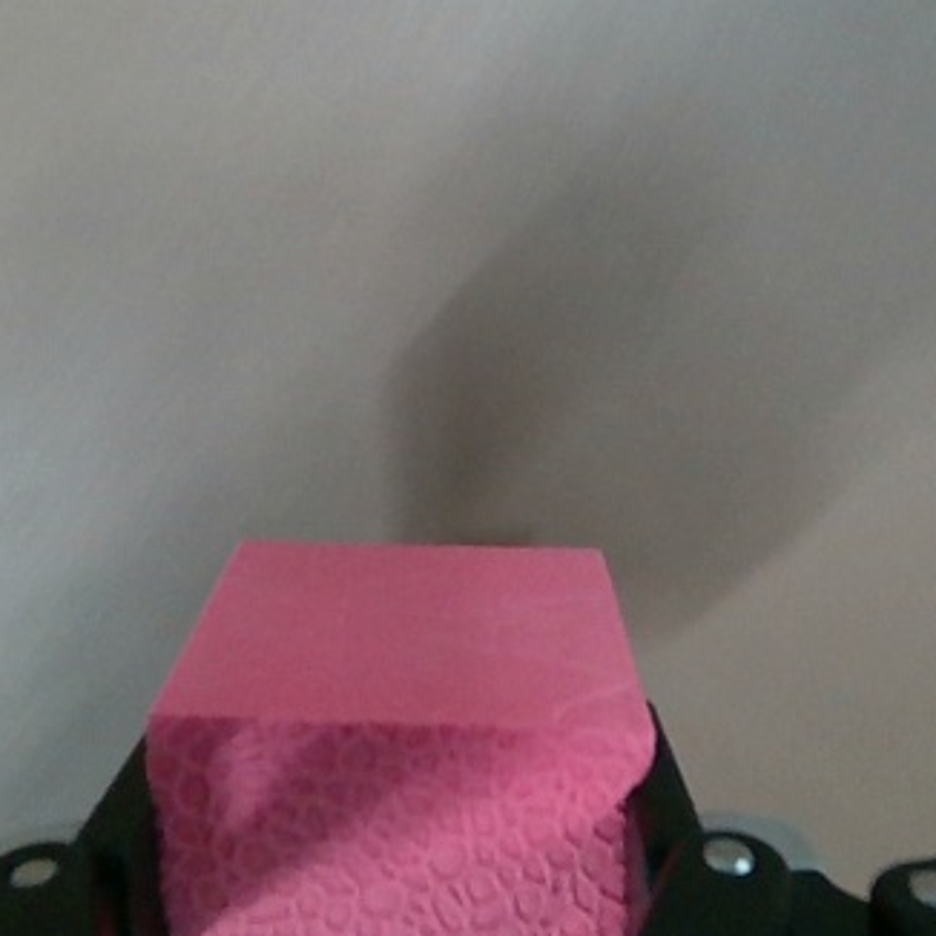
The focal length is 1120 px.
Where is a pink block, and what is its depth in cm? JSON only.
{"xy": [400, 736], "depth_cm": 13.1}
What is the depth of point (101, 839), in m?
0.121
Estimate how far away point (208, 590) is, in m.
0.232
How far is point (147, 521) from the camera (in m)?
0.228
